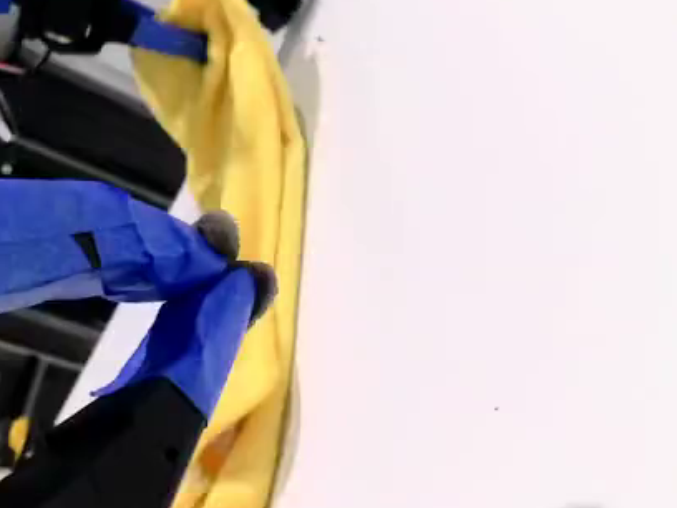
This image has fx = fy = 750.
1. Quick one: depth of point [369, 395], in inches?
I'd estimate 9.4 in.
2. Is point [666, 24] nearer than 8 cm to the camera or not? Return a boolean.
False
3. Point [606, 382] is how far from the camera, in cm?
Roughly 15.7 cm.
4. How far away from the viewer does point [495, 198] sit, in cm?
Close to 21.9 cm.
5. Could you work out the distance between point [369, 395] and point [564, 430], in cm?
I'd say 8.6 cm.
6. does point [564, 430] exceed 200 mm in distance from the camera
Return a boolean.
False
